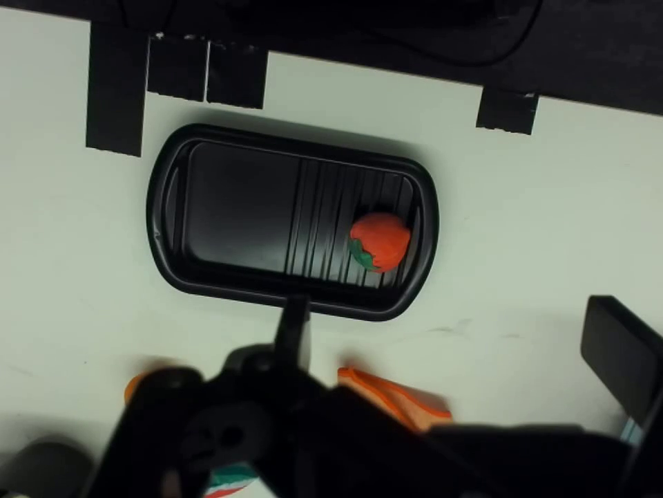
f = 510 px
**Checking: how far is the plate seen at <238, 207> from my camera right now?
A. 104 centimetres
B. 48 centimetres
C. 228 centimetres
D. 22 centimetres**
B

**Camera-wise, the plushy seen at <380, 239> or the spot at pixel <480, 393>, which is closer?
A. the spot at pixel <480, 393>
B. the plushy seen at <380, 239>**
B

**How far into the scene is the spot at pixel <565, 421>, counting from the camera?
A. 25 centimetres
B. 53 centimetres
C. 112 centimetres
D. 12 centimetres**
B

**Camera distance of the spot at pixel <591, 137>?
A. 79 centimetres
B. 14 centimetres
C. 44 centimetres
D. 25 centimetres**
C

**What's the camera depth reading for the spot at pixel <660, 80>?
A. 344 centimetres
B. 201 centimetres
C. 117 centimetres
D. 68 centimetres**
C

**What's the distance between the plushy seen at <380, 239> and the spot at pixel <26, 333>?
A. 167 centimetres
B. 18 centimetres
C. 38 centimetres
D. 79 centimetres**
C

